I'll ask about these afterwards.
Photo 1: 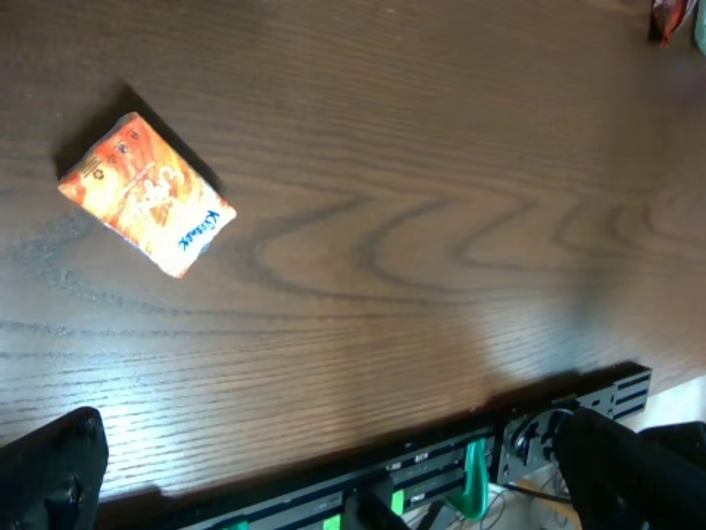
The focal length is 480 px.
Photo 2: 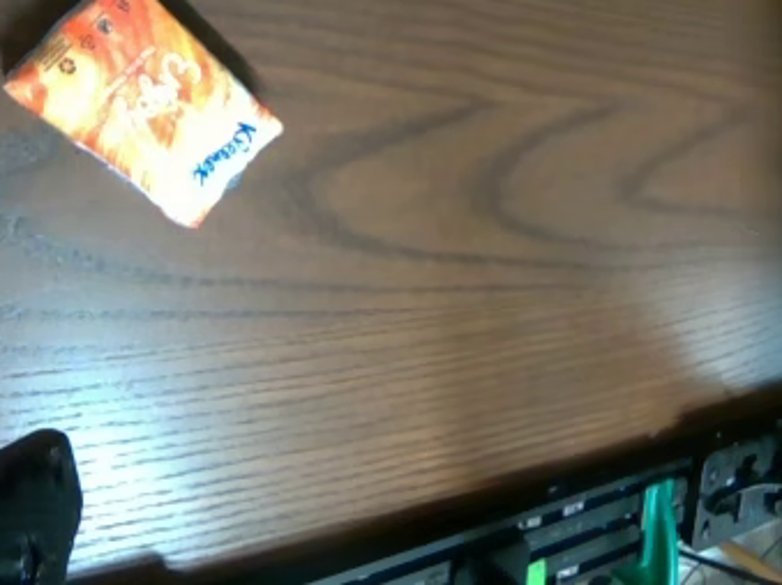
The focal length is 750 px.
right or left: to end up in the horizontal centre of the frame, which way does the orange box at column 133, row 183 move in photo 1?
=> right
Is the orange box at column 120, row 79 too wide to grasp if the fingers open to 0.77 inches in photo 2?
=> yep
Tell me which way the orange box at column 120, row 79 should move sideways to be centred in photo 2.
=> right
